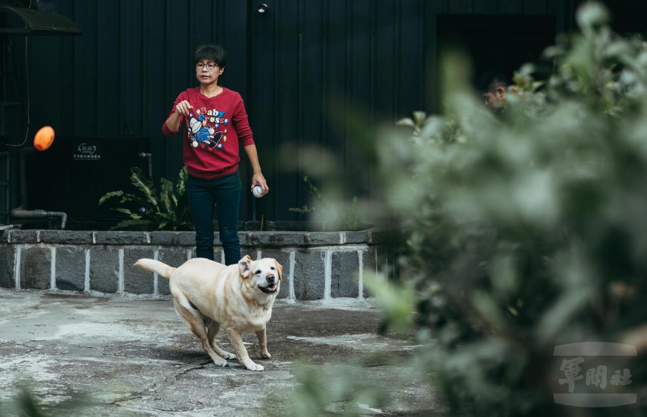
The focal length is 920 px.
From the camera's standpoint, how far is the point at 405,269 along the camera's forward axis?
162cm

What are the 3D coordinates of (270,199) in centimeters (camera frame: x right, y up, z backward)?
(-55, 10, -945)

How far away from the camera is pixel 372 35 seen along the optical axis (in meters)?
9.30

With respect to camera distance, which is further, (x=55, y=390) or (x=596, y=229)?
(x=55, y=390)

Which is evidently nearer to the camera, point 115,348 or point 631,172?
point 631,172

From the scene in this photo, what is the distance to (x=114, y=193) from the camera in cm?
889

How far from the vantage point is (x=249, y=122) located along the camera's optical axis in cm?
946

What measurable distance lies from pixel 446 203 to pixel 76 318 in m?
6.24

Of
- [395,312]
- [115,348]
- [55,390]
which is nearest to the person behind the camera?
[395,312]

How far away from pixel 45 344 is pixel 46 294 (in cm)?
239

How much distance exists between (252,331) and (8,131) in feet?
14.3

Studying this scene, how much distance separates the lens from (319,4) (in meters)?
9.27

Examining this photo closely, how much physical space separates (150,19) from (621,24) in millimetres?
4688

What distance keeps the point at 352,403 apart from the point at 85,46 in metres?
8.74

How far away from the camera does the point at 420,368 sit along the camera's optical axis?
1575mm

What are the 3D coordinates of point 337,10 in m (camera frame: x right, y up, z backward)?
(0.14, 1.99, -9.27)

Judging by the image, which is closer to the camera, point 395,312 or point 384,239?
point 395,312

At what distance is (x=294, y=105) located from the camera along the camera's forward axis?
30.8 feet

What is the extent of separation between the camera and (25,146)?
31.4ft

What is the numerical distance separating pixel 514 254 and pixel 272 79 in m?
8.46

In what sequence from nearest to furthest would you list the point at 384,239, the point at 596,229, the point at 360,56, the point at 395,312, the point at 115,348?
the point at 596,229 < the point at 395,312 < the point at 384,239 < the point at 115,348 < the point at 360,56

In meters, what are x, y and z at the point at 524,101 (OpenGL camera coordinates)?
(0.35, 0.18, -1.60)

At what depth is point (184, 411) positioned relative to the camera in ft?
14.1
